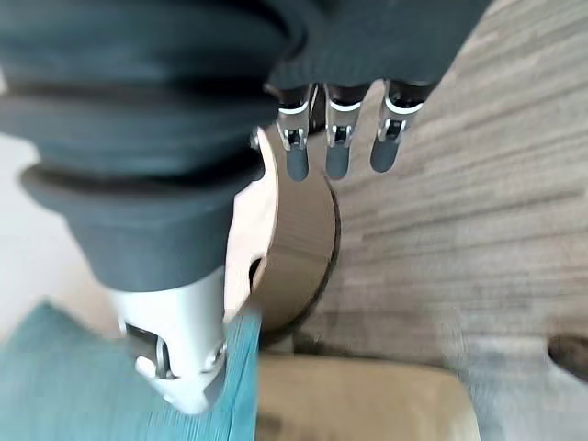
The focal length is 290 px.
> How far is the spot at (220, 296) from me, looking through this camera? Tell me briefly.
Depth: 7.2 centimeters.
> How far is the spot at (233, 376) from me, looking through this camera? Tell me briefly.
Depth: 14.6 centimeters.
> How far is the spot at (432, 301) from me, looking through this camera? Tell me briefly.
Depth: 62.6 centimeters.
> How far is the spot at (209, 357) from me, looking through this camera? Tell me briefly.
Depth: 7.8 centimeters.
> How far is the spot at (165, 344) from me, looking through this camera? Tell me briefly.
Depth: 6.7 centimeters.
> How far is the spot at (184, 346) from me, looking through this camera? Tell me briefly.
Depth: 7.0 centimeters.
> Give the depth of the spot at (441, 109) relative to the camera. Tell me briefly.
Around 70.0 centimeters.
